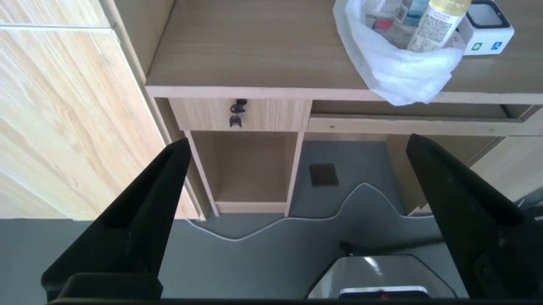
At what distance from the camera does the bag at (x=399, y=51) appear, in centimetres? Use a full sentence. In this image, the depth of the bag at (x=399, y=51) is roughly 46.6cm.
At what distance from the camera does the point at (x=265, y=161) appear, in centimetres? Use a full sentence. In this image, the depth of the point at (x=265, y=161) is roughly 112.8cm.
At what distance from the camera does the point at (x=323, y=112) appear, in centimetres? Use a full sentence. In this image, the depth of the point at (x=323, y=112) is roughly 63.3cm.
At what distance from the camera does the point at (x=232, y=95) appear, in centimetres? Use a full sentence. In this image, the depth of the point at (x=232, y=95) is roughly 53.7cm.
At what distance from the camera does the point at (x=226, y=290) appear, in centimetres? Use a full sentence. In this image, the depth of the point at (x=226, y=290) is roughly 97.3cm.
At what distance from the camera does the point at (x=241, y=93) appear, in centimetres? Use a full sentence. In this image, the depth of the point at (x=241, y=93) is roughly 53.5cm.
